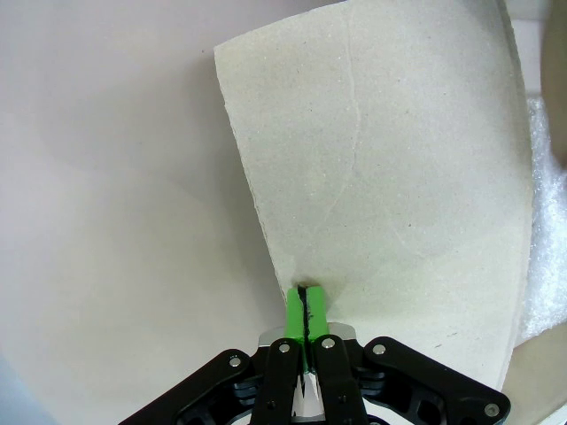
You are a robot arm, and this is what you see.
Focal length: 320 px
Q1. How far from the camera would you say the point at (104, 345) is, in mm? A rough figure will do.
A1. About 239 millimetres from the camera.

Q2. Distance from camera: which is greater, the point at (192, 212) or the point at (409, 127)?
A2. The point at (192, 212) is further.

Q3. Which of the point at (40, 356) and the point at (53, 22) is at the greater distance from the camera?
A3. The point at (40, 356) is further away.

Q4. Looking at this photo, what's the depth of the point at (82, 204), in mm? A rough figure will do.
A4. Roughly 199 millimetres from the viewpoint.

